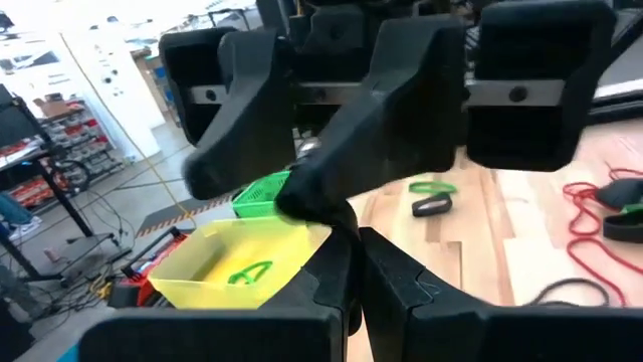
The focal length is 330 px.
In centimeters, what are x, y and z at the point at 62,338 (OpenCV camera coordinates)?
(-157.9, 93.1, 194.4)

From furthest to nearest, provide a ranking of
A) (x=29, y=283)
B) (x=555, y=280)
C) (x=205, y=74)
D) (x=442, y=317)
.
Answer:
(x=29, y=283)
(x=555, y=280)
(x=205, y=74)
(x=442, y=317)

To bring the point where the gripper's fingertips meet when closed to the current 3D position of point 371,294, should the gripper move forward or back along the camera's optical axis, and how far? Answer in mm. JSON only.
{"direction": "back", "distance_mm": 27}

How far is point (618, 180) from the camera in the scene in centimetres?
35.4

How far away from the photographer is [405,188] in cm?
53.3

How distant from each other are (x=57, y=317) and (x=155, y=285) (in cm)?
250.6

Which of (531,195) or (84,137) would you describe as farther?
(84,137)

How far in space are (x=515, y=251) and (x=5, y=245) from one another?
10.930 feet

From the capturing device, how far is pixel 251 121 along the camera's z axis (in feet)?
0.356

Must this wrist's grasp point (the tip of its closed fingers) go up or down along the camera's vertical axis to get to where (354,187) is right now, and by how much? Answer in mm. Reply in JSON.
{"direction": "up", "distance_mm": 18}

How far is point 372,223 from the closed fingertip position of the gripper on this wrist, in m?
0.373

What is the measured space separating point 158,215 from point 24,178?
1.098m

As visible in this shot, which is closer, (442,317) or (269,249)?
(442,317)

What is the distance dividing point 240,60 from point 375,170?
0.073m

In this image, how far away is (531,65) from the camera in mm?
116

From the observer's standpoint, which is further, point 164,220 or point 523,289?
point 164,220

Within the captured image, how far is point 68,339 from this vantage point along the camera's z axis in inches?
75.38

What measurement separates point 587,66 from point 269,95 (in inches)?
4.31

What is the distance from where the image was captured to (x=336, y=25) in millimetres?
143

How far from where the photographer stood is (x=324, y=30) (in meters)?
0.145

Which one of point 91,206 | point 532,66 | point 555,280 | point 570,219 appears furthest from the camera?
point 91,206

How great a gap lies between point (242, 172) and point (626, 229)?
1.219 ft

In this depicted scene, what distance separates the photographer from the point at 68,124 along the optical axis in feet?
15.788

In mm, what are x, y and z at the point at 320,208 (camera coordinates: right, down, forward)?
(-1, 6, 81)

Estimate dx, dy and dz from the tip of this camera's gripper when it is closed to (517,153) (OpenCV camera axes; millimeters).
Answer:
(68, -31, 21)

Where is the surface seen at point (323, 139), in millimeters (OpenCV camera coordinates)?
(0, -11, 82)

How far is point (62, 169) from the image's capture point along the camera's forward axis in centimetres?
301.8
